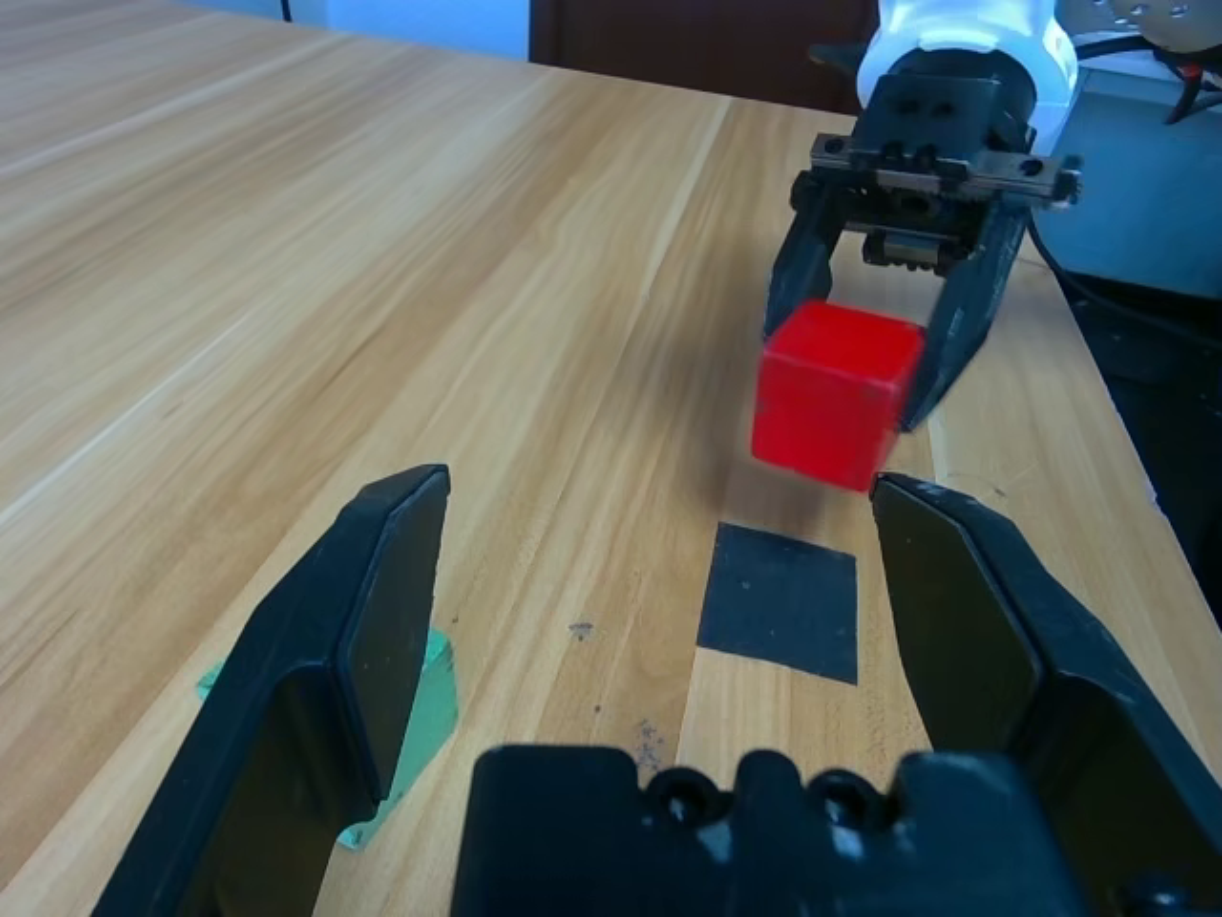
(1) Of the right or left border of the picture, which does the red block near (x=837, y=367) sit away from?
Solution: left
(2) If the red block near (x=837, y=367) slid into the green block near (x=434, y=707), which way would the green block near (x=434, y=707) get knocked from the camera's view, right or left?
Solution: left
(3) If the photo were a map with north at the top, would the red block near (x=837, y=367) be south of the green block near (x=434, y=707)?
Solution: no
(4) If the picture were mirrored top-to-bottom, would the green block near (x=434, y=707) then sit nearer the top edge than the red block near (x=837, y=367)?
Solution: yes
